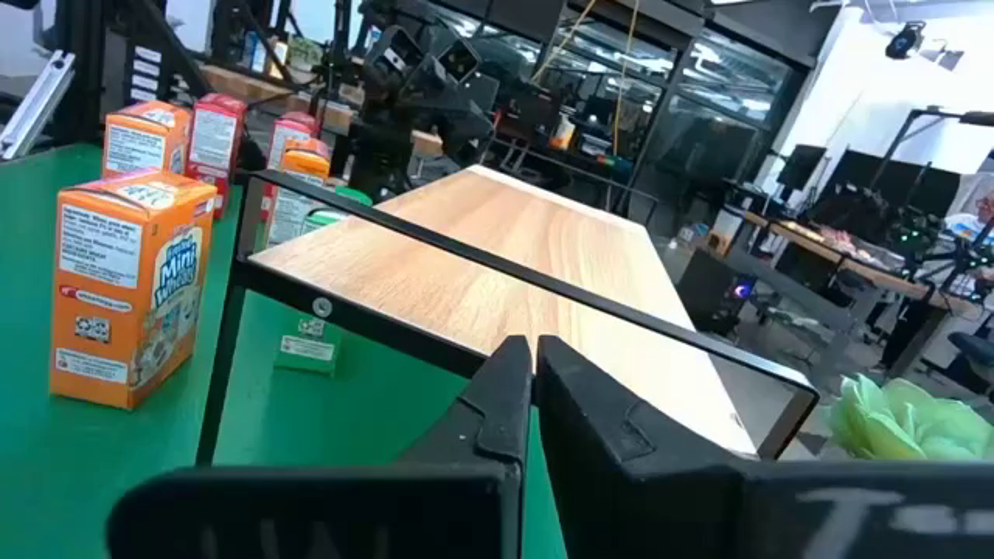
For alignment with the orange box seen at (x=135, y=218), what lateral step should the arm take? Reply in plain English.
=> Seen from the wrist camera, the orange box seen at (x=135, y=218) is offset from the fingertips by 18.4 centimetres left.
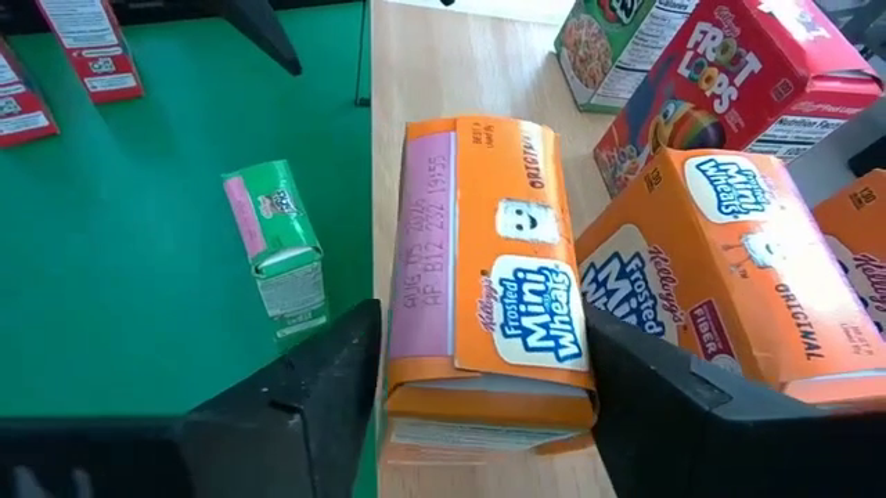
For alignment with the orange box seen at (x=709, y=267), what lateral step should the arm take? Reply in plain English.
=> Seen from the wrist camera, the orange box seen at (x=709, y=267) is offset from the fingertips by 5.6 centimetres right.
